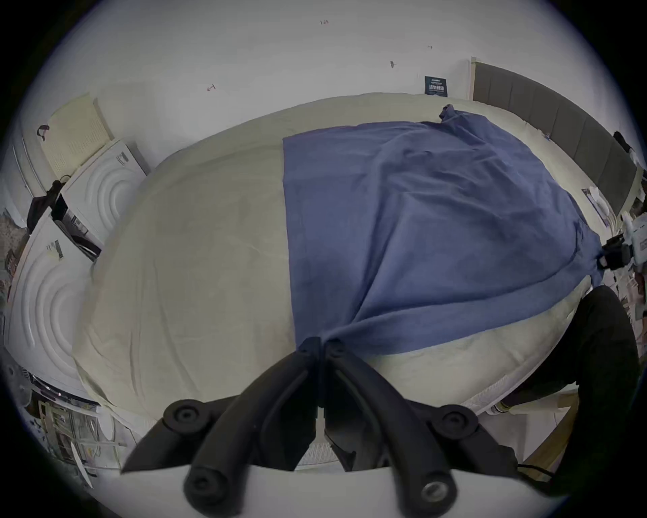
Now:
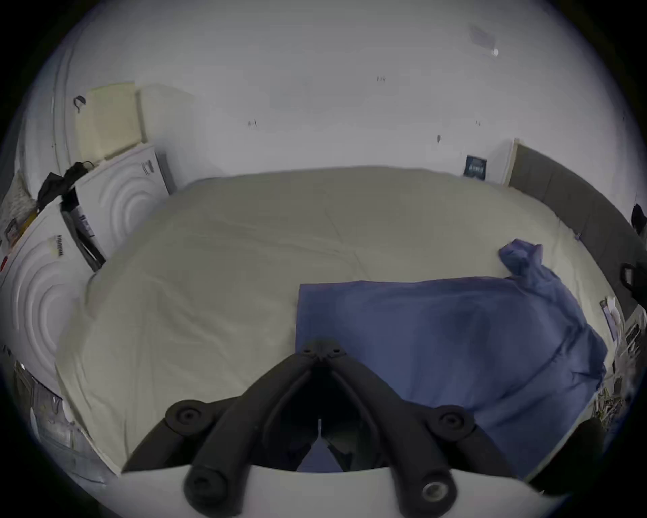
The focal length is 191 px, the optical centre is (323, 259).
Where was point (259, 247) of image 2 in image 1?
[236, 157]
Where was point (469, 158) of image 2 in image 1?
[427, 78]
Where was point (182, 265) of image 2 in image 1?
[175, 193]
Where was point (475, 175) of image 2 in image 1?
[436, 93]
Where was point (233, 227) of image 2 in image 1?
[212, 158]
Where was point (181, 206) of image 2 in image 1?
[163, 170]
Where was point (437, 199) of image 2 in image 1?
[389, 105]
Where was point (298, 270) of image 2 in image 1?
[268, 157]
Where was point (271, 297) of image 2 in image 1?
[248, 175]
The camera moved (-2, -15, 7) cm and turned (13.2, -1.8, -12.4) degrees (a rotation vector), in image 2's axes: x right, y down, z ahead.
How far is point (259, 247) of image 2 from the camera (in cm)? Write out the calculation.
Same point in image 1: (236, 157)
Lens distortion: too large to triangulate
Depth ≈ 34.0 cm
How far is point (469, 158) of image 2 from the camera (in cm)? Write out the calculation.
Same point in image 1: (427, 78)
Lens distortion: too large to triangulate
Depth ≈ 81.0 cm
